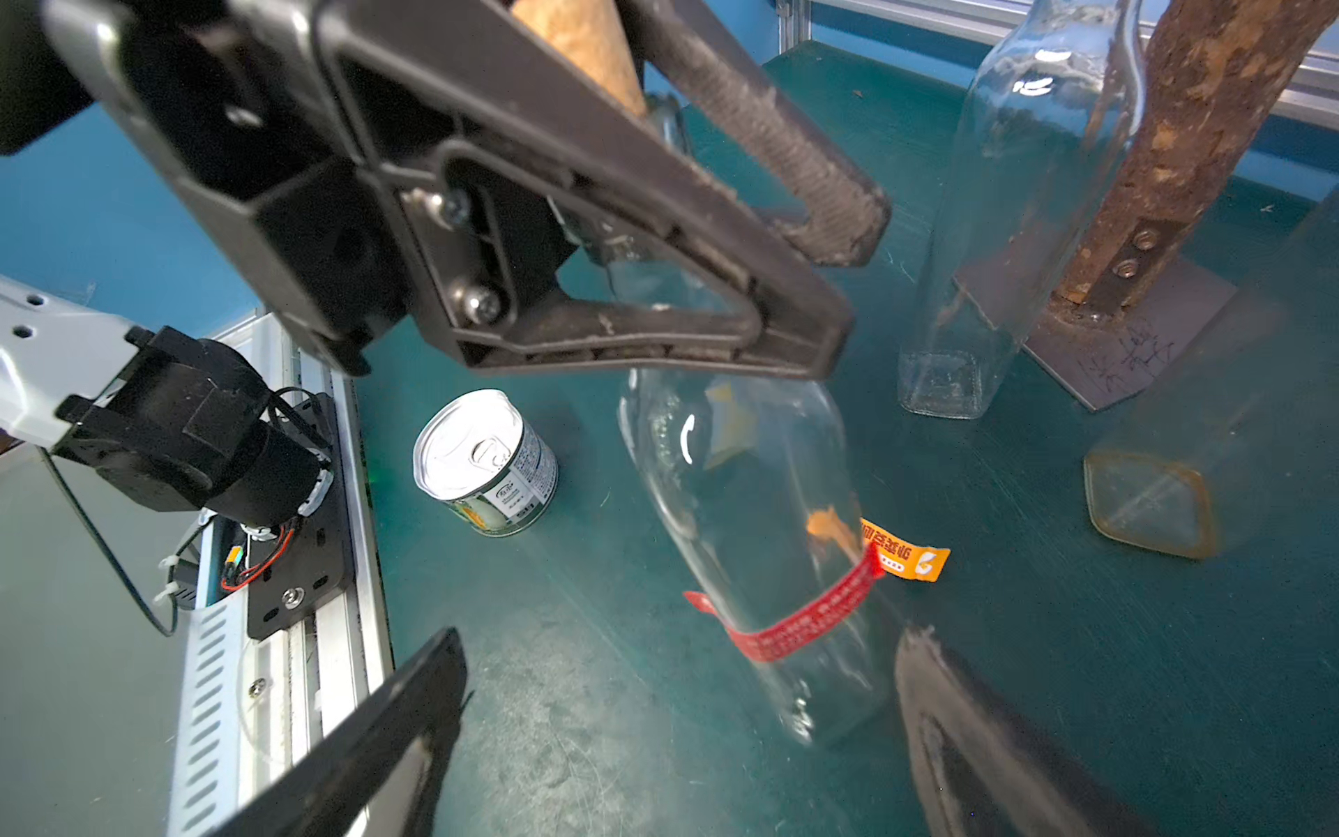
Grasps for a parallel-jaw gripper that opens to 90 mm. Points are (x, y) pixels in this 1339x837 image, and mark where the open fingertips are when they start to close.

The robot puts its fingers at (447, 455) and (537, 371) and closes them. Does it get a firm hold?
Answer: No

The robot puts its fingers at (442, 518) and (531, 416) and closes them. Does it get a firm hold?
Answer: Yes

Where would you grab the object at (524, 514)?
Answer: [[439, 515], [536, 420]]

